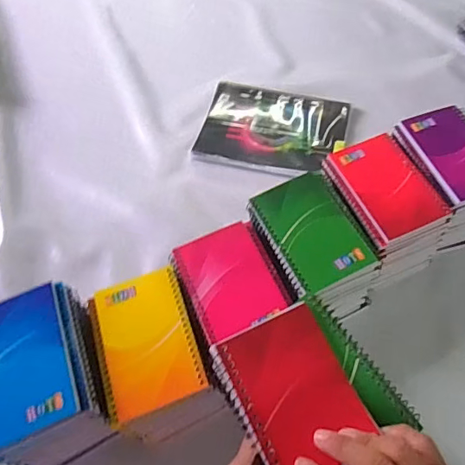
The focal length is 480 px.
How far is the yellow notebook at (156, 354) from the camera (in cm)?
45.1
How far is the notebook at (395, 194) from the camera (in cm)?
54.0
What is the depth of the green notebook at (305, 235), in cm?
50.1
